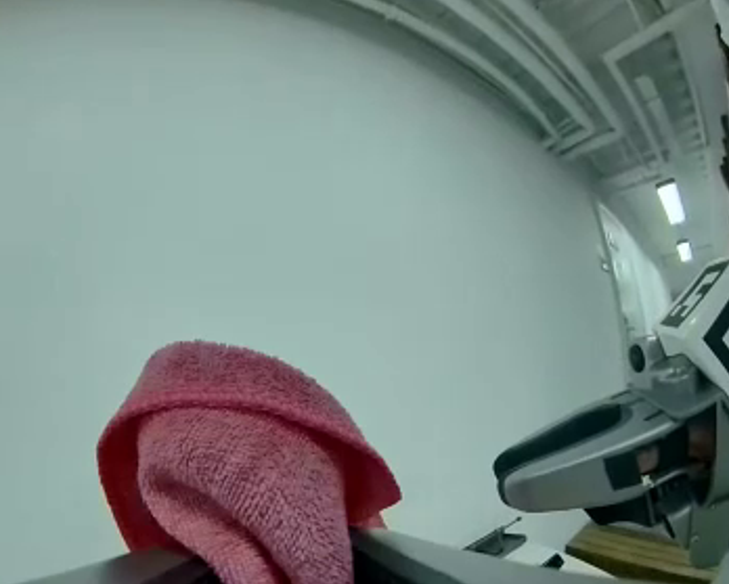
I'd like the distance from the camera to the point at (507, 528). Maybe 873 millimeters.
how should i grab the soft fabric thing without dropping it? pinch a thick bunched-up fold of it firmly, since it's soft and won't be damaged by a snug grip.
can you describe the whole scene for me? a fuzzy pinkish-red cloth is bunched up at the bottom of the view, in front of a big plain pale wall. over on the right there's a grey gripper device with a black and white marker on it, near a bit of wooden surface. pipes and bright lights run along the ceiling in the background.
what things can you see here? cloth, wall, grippers, ceiling pipes, lights, wooden surface
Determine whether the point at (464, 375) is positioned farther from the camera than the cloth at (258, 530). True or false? true
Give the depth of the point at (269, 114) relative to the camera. Depth: 836 millimeters.
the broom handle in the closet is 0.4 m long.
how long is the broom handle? the broom handle is 0.4 m long.
